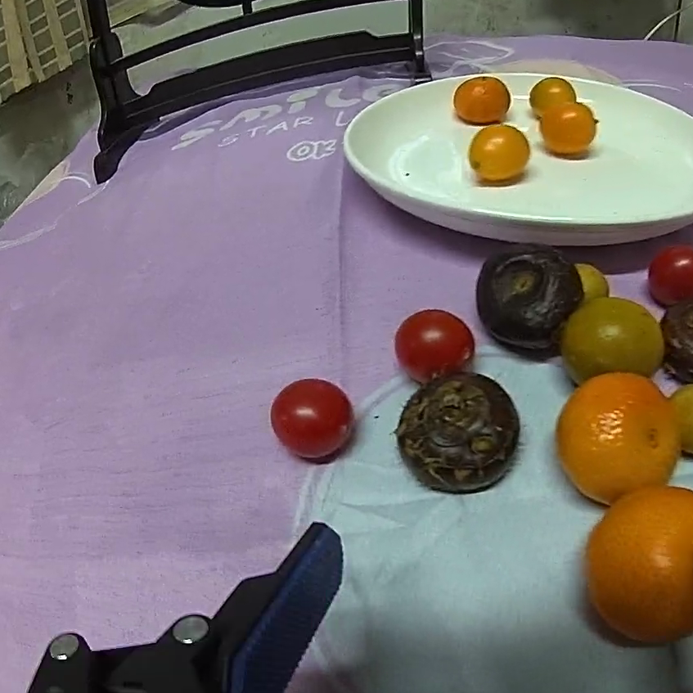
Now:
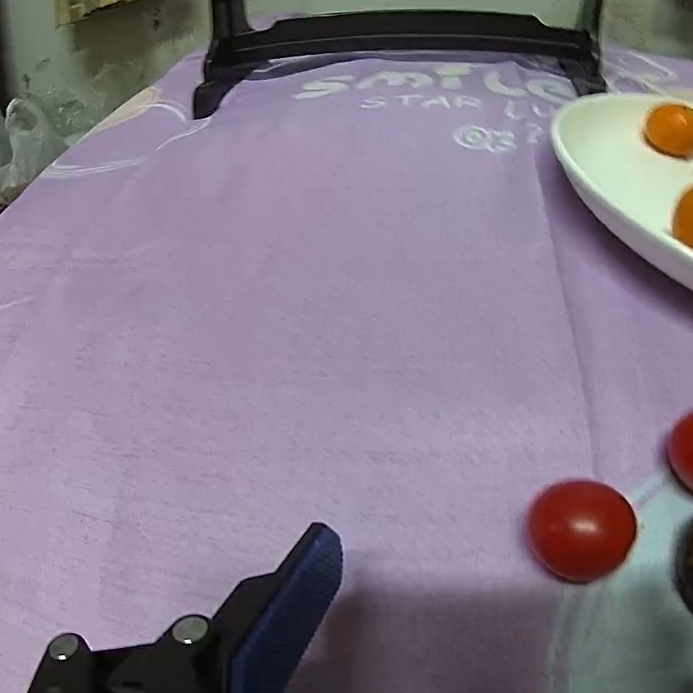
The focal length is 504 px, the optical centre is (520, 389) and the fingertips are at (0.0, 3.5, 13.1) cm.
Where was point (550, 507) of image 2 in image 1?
[282, 403]
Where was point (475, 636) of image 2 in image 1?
[245, 509]
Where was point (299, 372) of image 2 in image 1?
[155, 350]
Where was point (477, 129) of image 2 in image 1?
[307, 143]
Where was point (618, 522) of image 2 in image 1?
[334, 407]
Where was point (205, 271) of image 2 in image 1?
[100, 295]
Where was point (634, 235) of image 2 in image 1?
[399, 196]
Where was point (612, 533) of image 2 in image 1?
[328, 415]
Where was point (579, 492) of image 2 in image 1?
[301, 387]
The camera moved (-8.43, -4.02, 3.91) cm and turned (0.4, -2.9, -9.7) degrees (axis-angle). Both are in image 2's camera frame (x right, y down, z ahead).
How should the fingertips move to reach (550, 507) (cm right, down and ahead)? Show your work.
In image 1: (282, 403)
Lens distortion: too large to triangulate
Depth by eye: about 13.1 cm
Right of the camera = (x - centre x) * depth / focal length = (550 - 520) * 13.1 / 504 = 0.8 cm
Down from the camera = (y - centre y) * depth / focal length = (507 - 389) * 13.1 / 504 = 3.1 cm
From the fingertips = (right, down, depth) - fingertips = (0.8, 3.1, 13.1) - (0.0, 3.5, 13.1) = (0.8, -0.4, 0.0) cm
If I closed now, would that point be between the fingertips? yes
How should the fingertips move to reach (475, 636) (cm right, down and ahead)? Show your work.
In image 1: (245, 509)
Lens distortion: too large to triangulate
Depth by eye: about 12.4 cm
Right of the camera: about -1.2 cm
Down from the camera: about 6.7 cm
From the fingertips = (right, down, depth) - fingertips = (-1.2, 6.7, 12.4) - (0.0, 3.5, 13.1) = (-1.2, 3.2, -0.7) cm
If I closed now, would that point be between the fingertips? no
